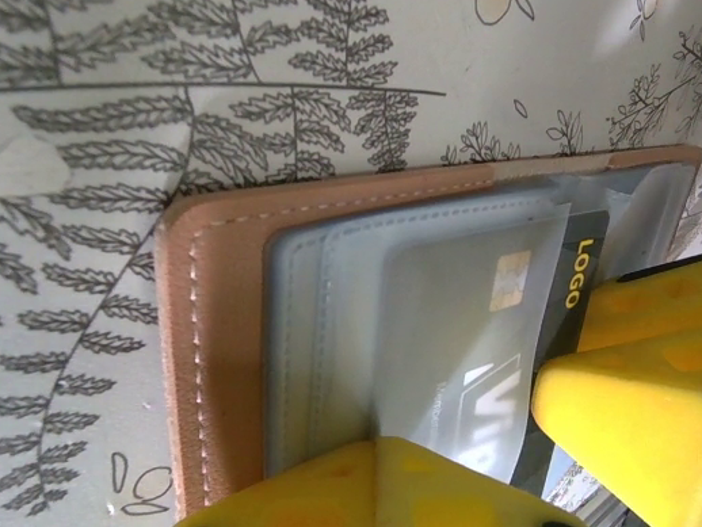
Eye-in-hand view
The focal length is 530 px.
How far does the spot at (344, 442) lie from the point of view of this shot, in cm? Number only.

8.8

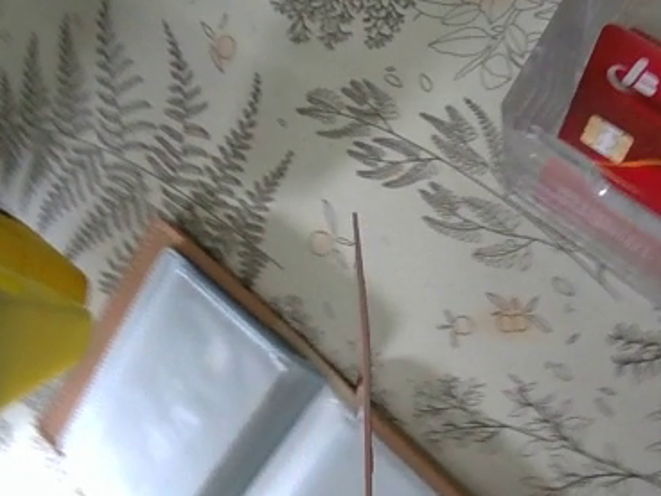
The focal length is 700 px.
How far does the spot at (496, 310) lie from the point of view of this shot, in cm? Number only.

19.8

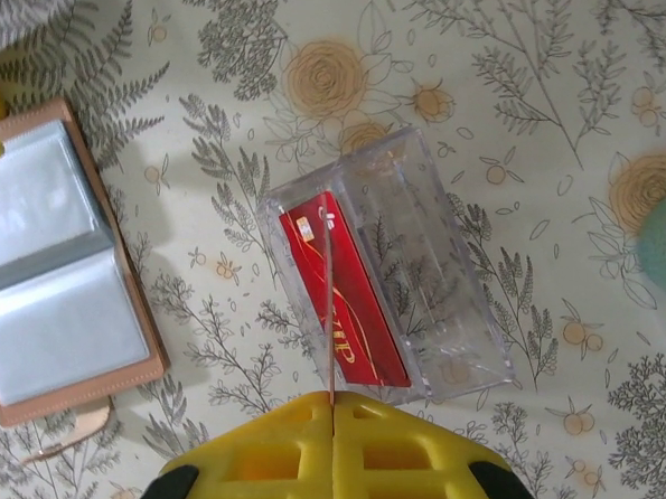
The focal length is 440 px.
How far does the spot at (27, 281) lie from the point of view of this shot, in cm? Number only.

23.3

